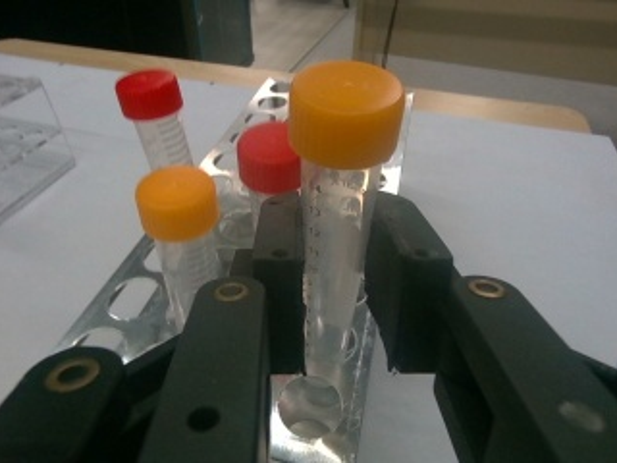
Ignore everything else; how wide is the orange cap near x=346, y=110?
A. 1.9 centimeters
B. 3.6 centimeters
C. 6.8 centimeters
A. 1.9 centimeters
